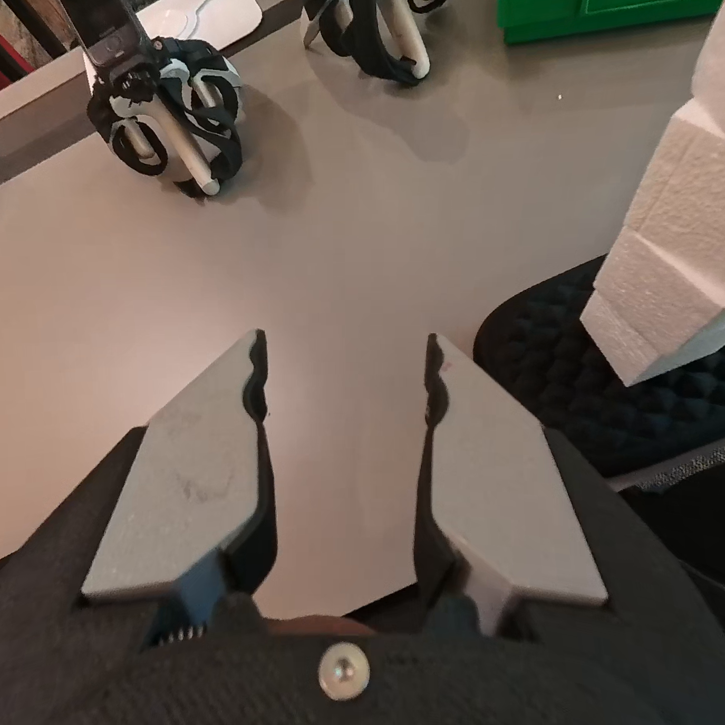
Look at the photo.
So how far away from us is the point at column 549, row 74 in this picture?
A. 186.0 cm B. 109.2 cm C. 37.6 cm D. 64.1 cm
C
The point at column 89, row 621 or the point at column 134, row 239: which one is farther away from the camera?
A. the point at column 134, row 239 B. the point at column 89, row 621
A
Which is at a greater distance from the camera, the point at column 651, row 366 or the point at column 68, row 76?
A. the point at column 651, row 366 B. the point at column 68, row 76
B
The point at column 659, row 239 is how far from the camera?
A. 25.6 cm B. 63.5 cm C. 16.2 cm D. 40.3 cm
C
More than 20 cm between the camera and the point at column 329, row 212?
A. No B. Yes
B
